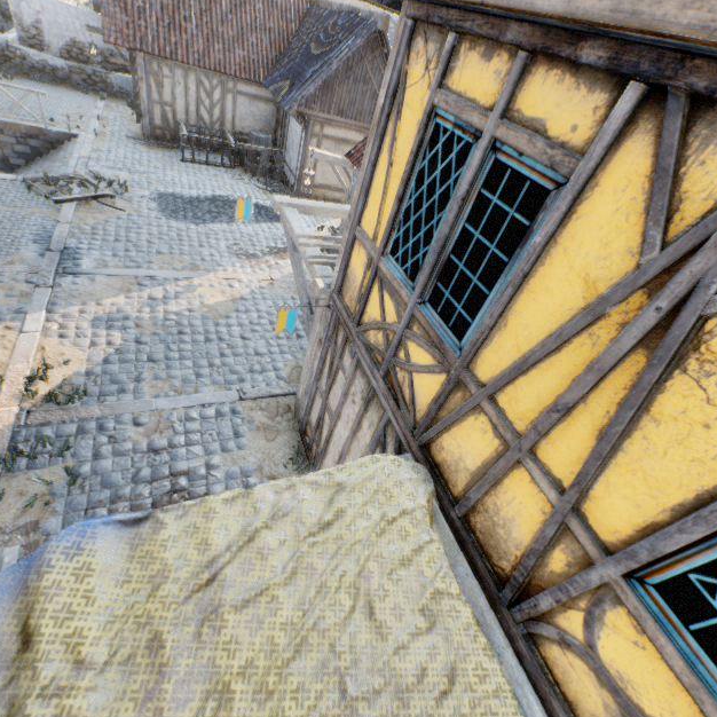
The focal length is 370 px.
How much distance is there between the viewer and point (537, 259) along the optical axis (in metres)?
2.14

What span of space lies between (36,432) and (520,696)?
673 centimetres

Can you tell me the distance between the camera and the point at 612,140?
172 centimetres

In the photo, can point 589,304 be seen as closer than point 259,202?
Yes

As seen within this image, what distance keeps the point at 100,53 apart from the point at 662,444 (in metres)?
25.3

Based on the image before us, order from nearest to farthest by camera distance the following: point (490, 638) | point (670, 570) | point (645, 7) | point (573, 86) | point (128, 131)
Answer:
point (645, 7), point (670, 570), point (573, 86), point (490, 638), point (128, 131)

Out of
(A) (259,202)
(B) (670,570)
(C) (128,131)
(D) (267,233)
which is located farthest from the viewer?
(C) (128,131)

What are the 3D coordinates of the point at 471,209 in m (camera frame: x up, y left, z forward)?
(1.05, -0.80, 2.58)

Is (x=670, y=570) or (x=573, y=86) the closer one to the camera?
(x=670, y=570)

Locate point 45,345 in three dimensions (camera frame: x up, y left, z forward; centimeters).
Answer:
(24, 565, 665)

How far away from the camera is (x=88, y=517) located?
16.1 feet

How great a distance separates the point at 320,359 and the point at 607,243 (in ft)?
13.7

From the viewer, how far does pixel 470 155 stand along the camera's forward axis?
2.56 meters

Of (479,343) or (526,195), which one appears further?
(479,343)

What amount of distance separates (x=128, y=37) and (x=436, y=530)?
18.2 m

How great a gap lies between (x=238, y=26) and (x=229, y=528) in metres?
19.1

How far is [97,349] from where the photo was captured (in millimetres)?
6883

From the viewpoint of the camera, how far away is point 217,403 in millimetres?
6727

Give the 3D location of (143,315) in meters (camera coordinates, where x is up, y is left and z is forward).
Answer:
(0.91, 4.58, 7.84)

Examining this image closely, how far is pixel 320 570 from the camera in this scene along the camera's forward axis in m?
2.30

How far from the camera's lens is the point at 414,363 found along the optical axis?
10.9ft

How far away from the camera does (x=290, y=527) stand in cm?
245

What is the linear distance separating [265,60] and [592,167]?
18.0m
